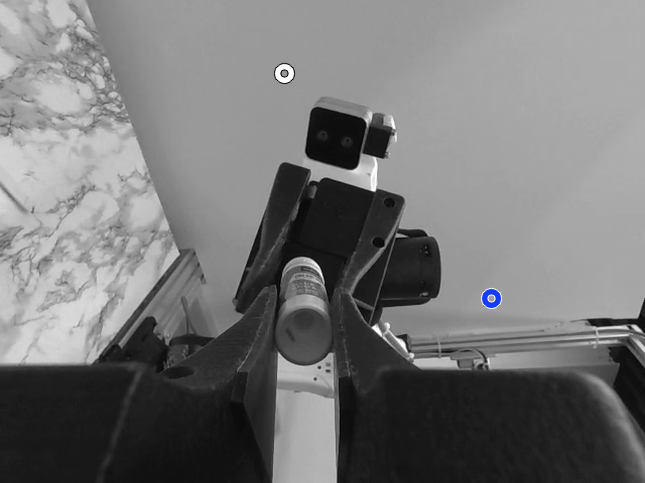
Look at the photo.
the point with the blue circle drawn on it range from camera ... 86 cm
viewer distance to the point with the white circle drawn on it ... 66 cm
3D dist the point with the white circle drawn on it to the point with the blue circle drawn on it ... 62 cm
